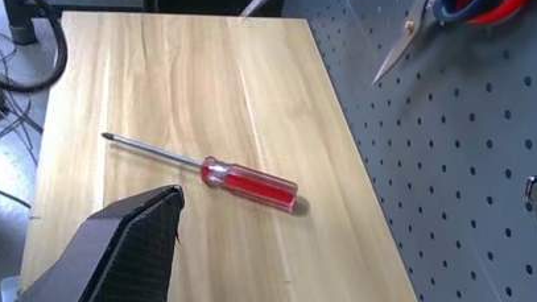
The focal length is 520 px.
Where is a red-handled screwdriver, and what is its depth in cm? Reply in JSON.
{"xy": [277, 193], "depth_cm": 42.9}
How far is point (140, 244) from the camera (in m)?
0.08
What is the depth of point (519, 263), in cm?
28.1
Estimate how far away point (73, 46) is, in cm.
53.9
